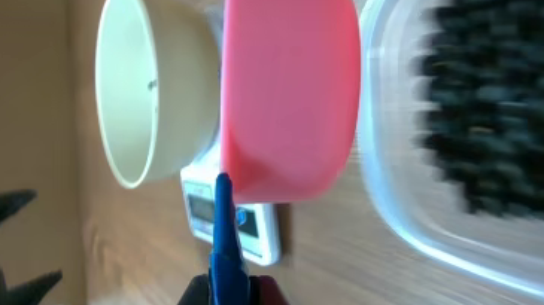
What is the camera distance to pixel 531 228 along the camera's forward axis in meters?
0.19

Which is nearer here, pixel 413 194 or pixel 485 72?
pixel 485 72

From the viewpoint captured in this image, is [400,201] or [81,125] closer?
[400,201]

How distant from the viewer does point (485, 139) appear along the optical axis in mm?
183

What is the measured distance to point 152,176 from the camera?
1.226ft

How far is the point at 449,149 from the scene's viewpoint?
0.20m

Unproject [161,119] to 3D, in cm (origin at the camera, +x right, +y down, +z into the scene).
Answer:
(-7.8, -2.3, 33.4)

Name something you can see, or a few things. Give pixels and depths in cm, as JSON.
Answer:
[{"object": "small pink plastic scoop", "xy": [277, 79], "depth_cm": 11.8}]

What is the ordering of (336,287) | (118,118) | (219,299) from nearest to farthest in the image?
(219,299) → (336,287) → (118,118)

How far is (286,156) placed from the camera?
12.1 cm

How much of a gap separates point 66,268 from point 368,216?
995 mm

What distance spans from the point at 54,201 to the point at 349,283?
938mm

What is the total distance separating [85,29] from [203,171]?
2.024ft

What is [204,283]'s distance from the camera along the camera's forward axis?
0.09 meters

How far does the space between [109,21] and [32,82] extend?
738 mm

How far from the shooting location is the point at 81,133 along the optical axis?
1.04 m

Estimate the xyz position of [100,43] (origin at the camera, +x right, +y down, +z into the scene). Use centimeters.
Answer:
(-16.2, -10.3, 44.1)

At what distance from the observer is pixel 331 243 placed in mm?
348
